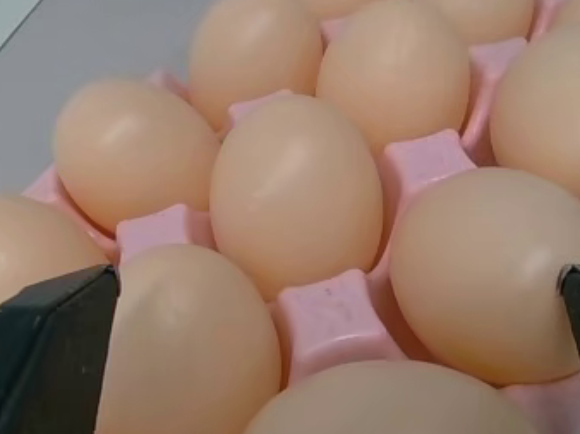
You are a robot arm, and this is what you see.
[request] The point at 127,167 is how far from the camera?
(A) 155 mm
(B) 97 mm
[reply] (A) 155 mm
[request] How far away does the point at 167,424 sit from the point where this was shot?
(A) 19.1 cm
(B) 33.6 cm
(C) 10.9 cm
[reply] (C) 10.9 cm
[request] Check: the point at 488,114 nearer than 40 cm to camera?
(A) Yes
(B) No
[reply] (A) Yes
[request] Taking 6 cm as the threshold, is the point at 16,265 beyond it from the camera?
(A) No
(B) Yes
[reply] (B) Yes
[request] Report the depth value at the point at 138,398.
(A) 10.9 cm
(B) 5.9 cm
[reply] (A) 10.9 cm
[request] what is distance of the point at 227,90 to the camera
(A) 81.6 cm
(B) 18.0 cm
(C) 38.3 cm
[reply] (B) 18.0 cm
